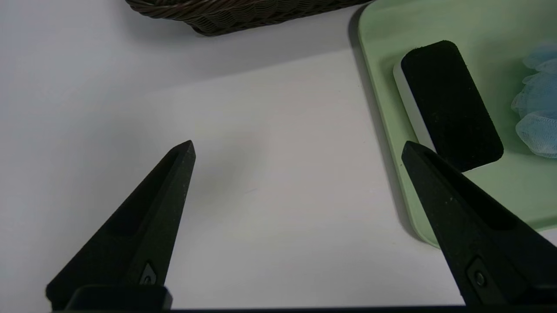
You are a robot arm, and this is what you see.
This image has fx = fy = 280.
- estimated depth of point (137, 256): 69 millimeters.
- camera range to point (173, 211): 96 millimeters.
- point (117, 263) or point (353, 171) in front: Point (117, 263).
